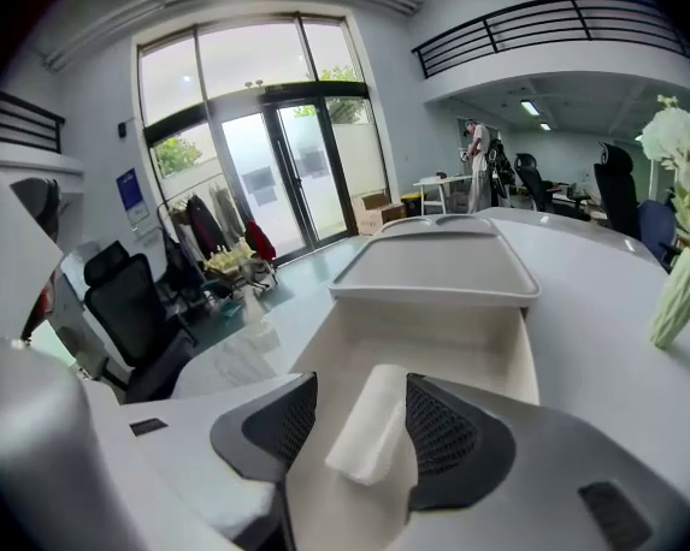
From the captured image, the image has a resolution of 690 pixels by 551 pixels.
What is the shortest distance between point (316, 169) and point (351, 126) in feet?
3.209

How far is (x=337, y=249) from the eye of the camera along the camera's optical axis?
2.872 meters

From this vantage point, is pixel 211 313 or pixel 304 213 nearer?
pixel 211 313

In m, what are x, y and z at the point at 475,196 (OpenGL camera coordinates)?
(1.873, 1.179, -2.173)

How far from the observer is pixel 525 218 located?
1.522ft

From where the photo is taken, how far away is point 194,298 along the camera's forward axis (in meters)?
1.886

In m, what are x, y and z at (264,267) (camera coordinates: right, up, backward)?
(-1.022, 0.103, -2.226)

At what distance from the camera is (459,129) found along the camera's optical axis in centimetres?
310.2

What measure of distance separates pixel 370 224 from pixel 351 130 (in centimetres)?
164.6

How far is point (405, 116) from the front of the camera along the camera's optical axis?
8.409 feet

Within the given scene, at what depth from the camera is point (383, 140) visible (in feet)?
8.974

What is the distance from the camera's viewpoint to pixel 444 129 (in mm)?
2968

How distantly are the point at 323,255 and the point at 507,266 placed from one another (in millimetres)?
2699

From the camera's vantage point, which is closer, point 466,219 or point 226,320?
point 466,219

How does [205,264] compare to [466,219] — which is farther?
[205,264]

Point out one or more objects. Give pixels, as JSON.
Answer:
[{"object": "box wall", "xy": [523, 356]}, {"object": "lid", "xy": [437, 267]}, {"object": "roll", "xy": [369, 439]}]

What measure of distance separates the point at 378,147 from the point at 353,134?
0.536 m

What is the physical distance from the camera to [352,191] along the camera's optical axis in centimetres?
298.6
